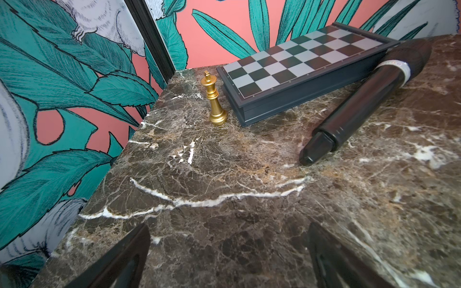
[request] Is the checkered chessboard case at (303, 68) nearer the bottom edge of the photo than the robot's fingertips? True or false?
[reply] false
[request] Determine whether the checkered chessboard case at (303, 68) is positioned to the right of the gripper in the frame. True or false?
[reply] true
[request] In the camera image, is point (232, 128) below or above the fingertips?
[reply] above
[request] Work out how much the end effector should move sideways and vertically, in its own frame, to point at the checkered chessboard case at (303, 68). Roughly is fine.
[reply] 12 cm to the right, 7 cm up
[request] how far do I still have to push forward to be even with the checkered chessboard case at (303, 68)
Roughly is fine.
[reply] 20 cm
